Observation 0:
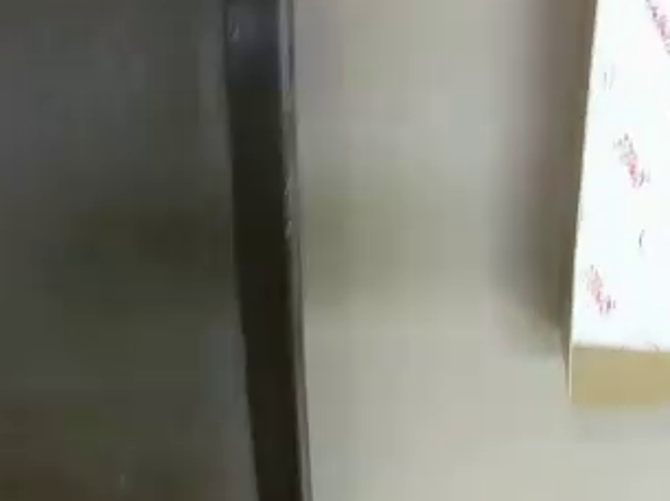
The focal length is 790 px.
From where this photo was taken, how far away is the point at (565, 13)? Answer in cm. 22.6 centimetres
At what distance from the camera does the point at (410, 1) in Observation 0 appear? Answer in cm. 22.2 centimetres
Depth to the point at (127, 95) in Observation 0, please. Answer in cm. 22.0 centimetres
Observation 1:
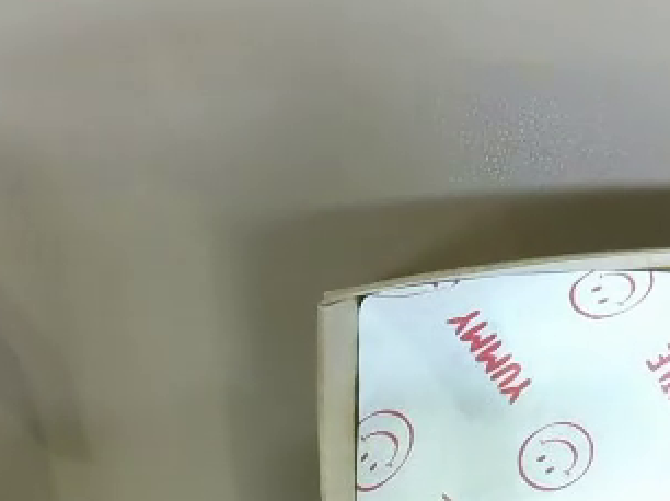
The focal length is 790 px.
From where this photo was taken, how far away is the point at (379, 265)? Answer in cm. 15.7 centimetres
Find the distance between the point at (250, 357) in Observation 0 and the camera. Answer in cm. 24.9 centimetres
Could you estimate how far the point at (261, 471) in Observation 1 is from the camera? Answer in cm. 16.7 centimetres
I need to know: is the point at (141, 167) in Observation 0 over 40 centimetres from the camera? no
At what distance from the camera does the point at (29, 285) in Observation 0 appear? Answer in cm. 23.6 centimetres
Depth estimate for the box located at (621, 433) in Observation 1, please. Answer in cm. 16.7 centimetres
